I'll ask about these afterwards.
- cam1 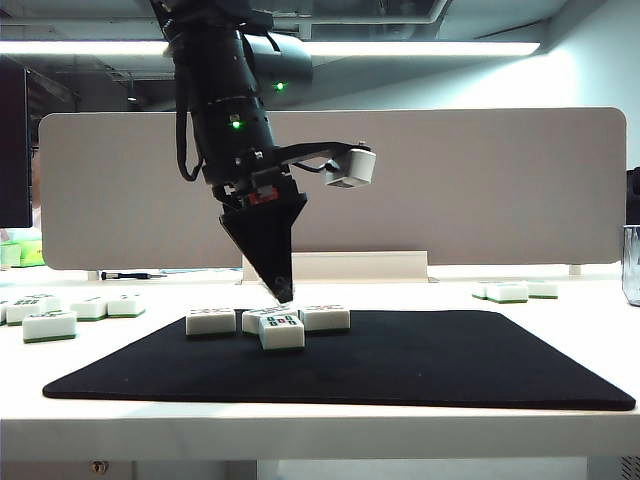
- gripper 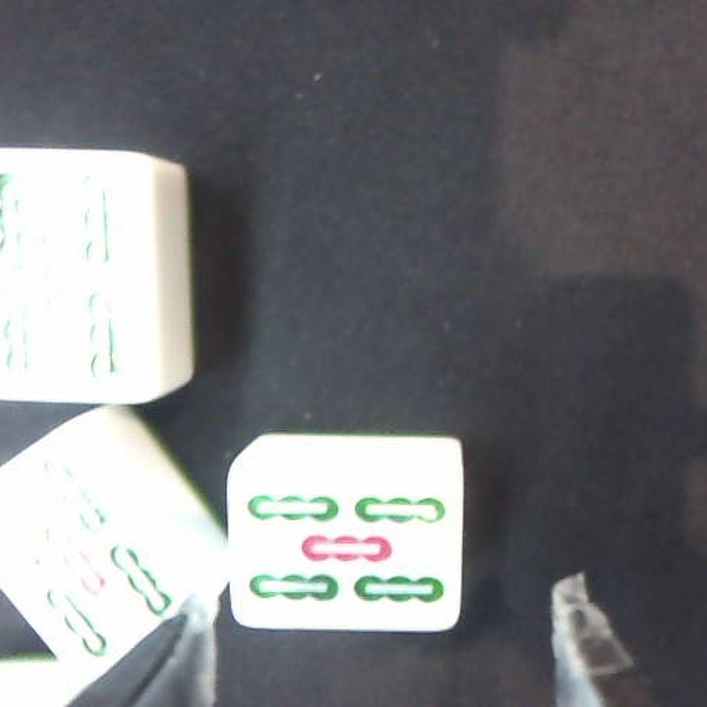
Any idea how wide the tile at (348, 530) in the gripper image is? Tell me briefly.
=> roughly 4.6 cm
